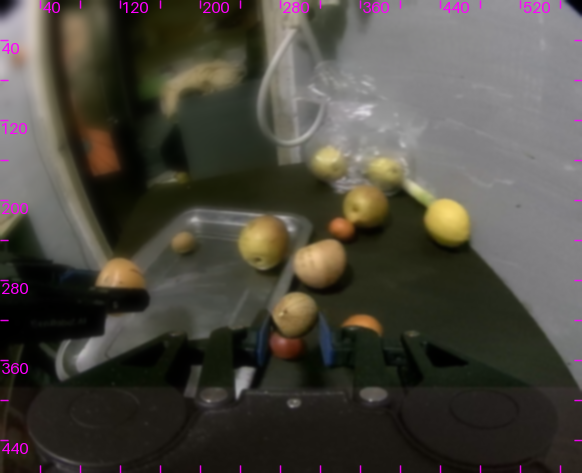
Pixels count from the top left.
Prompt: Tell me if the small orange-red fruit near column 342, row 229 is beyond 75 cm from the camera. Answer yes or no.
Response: no

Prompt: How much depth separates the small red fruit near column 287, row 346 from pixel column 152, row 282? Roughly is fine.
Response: 9 cm

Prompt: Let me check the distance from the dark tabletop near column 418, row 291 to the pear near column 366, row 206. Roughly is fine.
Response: 12 cm

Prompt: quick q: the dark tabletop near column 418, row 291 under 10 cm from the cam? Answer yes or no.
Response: no

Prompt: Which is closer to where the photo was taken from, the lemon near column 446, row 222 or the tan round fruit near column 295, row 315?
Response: the tan round fruit

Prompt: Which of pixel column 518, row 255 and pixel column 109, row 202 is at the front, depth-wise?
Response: pixel column 518, row 255

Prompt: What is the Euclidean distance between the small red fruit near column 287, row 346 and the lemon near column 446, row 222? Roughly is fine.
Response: 22 cm

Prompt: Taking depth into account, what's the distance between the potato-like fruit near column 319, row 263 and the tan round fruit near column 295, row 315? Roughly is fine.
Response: 10 cm

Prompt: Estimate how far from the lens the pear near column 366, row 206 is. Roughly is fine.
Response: 31 cm

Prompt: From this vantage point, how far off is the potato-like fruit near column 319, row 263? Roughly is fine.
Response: 24 cm

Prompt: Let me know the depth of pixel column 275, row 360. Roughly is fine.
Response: 21 cm

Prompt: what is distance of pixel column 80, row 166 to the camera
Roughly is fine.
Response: 68 cm

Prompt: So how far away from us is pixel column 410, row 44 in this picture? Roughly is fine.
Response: 29 cm

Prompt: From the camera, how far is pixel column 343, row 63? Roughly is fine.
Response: 40 cm

